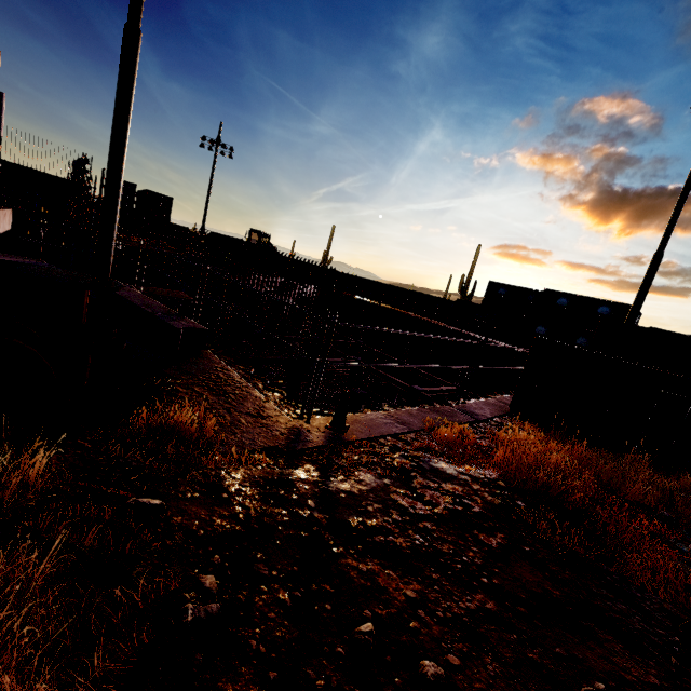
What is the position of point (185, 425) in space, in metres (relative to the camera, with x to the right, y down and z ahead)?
(-1.51, 0.76, 3.25)

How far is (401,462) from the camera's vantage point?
3.90 m

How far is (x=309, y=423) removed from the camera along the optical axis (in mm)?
4191

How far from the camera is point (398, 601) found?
2.14 metres

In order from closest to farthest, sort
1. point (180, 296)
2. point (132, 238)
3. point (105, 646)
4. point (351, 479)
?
1. point (105, 646)
2. point (351, 479)
3. point (180, 296)
4. point (132, 238)

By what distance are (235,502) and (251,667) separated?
1.05 meters

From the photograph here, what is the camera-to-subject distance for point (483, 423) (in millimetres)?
6250

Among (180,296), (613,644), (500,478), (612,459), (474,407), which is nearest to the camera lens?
(613,644)

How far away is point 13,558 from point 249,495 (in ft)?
4.33

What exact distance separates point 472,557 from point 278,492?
160cm

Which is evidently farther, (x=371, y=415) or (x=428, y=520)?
(x=371, y=415)

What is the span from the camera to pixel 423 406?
6.33m

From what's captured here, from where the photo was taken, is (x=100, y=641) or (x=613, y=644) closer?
(x=100, y=641)

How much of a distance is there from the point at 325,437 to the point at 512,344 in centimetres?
2761

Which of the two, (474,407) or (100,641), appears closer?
(100,641)

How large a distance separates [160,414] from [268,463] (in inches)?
49.3

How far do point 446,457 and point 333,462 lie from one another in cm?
161

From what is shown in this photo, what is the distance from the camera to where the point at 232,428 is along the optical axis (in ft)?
11.9

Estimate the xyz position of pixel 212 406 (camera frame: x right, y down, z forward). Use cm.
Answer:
(-154, 70, 398)

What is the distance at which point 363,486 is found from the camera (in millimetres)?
3248

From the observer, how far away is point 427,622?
2.05 metres

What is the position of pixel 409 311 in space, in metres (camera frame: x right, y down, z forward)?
(6.54, -3.46, 35.19)

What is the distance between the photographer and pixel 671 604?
9.14 ft
